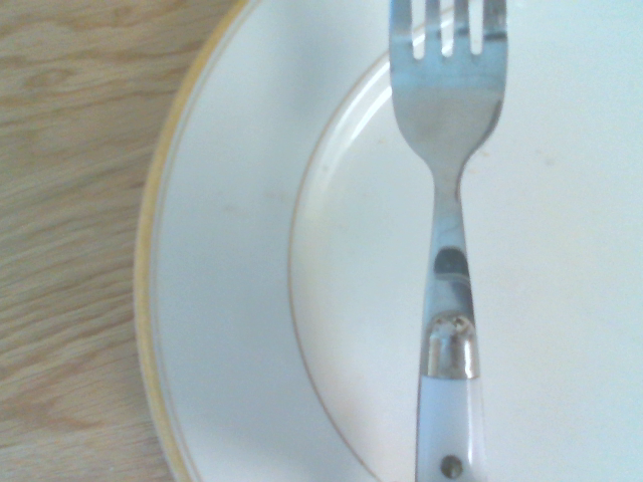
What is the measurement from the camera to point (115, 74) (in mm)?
208

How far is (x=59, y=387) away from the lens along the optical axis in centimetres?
19.9

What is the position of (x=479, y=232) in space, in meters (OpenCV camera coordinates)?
(0.052, -0.001, 0.204)

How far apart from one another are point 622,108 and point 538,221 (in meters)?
0.046

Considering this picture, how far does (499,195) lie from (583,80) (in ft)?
0.154

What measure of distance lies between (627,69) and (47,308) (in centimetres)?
20.6

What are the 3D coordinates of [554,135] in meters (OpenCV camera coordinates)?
(0.077, -0.033, 0.204)

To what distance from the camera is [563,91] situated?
20.5cm

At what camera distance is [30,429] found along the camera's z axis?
197 mm

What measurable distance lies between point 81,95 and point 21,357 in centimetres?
8.9

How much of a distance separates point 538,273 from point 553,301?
0.033ft

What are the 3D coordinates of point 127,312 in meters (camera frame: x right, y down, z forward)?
(-0.064, 0.025, 0.201)

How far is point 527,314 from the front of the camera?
201 mm

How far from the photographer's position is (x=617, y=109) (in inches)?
7.99

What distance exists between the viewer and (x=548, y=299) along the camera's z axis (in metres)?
0.201

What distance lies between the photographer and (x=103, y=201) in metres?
0.204

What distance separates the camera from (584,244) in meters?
0.202

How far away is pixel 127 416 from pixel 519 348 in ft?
0.423
